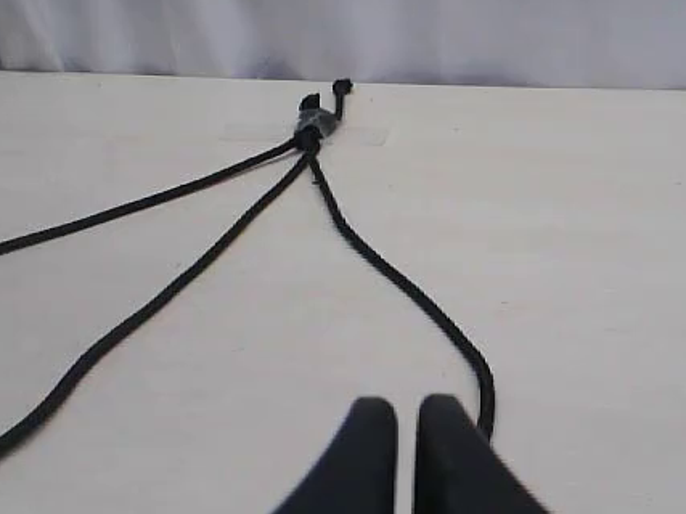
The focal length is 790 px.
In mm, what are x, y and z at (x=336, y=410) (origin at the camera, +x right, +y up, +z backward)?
(-3, -75, -385)

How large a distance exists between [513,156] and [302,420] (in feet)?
0.97

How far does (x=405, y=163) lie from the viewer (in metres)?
0.59

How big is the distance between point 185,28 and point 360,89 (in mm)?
173

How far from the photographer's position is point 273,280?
1.581ft

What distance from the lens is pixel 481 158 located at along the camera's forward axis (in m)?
0.59

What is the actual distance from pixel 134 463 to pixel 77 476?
0.03 m

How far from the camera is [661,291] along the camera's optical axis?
1.442ft

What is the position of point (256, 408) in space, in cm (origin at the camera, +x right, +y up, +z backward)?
(-4.3, -7.5, -39.2)

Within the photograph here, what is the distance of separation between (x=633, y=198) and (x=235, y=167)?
11.31 inches

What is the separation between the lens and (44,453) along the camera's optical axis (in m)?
0.38

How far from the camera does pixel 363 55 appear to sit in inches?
28.12

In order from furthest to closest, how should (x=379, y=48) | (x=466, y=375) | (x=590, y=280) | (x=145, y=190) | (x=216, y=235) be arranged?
(x=379, y=48)
(x=145, y=190)
(x=216, y=235)
(x=590, y=280)
(x=466, y=375)

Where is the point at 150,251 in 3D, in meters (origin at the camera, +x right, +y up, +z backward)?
(-0.124, 0.004, -0.520)

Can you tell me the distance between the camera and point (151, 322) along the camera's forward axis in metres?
0.46

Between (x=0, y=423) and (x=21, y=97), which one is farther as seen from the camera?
(x=21, y=97)

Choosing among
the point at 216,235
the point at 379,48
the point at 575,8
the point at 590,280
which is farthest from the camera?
the point at 379,48

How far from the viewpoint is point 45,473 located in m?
0.37

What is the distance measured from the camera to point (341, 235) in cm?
51.8

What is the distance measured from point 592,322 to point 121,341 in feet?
0.85

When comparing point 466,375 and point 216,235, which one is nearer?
point 466,375

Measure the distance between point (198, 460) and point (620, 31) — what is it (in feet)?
1.60

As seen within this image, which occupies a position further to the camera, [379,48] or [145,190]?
[379,48]
